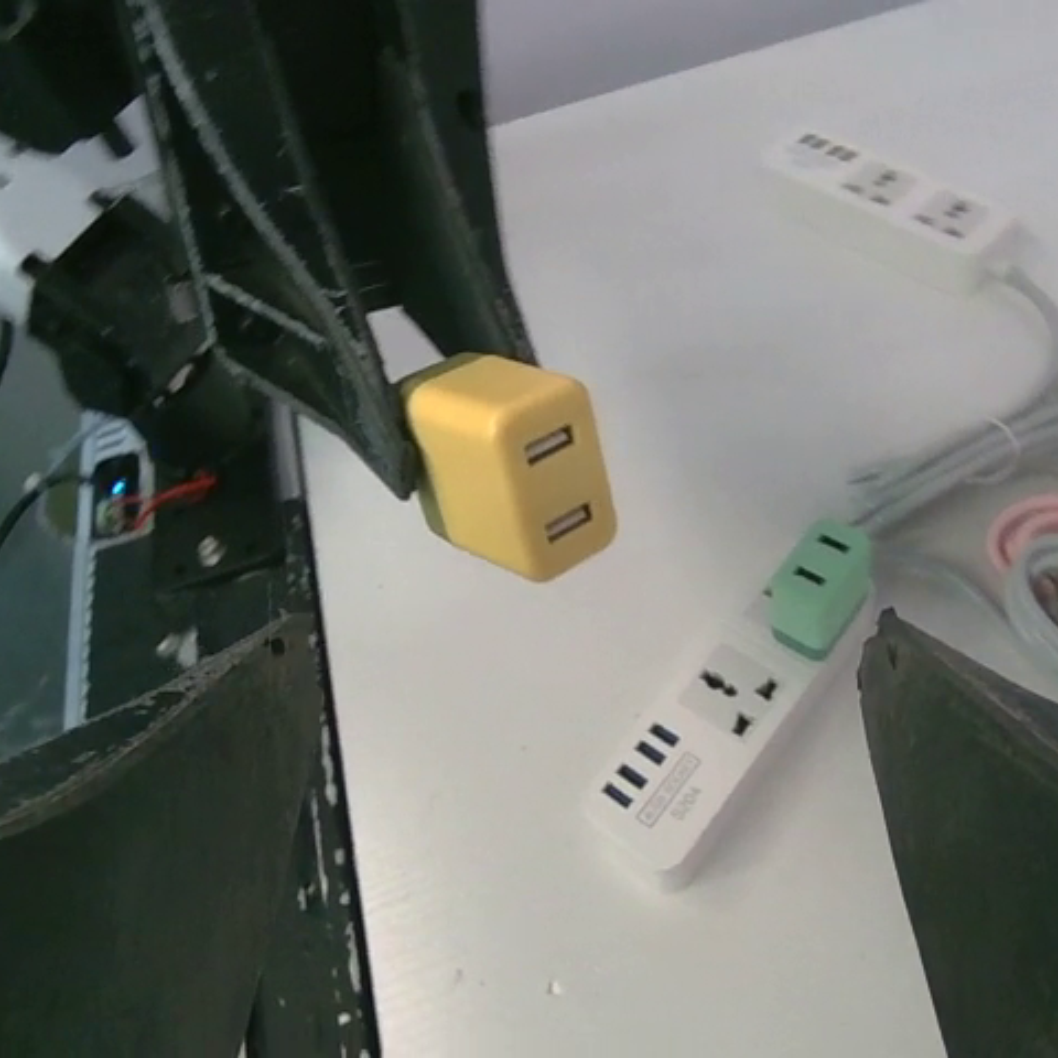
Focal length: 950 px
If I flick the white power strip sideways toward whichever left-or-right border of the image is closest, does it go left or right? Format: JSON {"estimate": "right"}
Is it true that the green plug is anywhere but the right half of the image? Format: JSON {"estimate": "no"}
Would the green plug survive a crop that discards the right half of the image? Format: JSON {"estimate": "no"}
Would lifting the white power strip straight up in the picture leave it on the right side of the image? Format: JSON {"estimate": "yes"}
